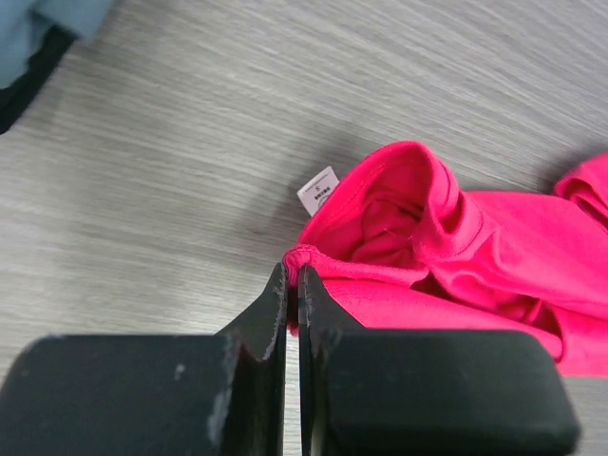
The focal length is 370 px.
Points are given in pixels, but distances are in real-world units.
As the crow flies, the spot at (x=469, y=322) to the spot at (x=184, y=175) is 18.1 cm.
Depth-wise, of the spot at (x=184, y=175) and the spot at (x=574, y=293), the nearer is the spot at (x=184, y=175).
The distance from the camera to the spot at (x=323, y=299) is 10.6 cm.
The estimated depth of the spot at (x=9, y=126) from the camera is 15.4 cm.
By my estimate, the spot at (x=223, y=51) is 20.1 cm from the camera.
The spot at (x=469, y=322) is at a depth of 21.5 cm.
